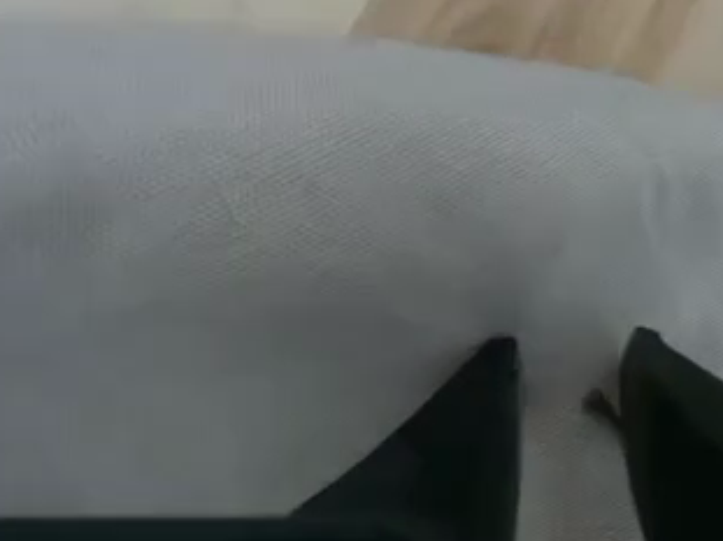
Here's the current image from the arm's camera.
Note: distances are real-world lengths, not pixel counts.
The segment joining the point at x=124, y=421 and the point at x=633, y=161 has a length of 7.3 centimetres.
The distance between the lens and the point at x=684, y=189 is 10.1 centimetres.
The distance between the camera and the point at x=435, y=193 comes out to 9.5 centimetres.
